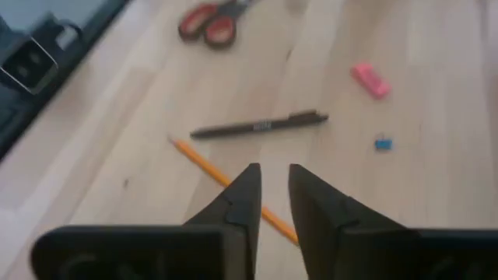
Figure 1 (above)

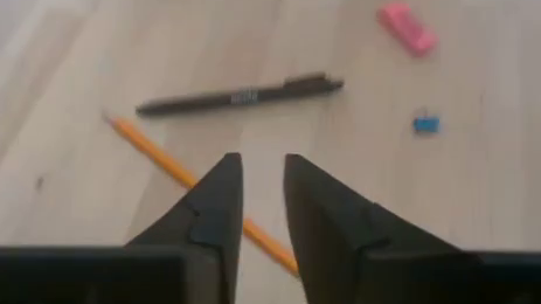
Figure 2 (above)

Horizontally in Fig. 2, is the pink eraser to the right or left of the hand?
Right.
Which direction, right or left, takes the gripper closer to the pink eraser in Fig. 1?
Right.
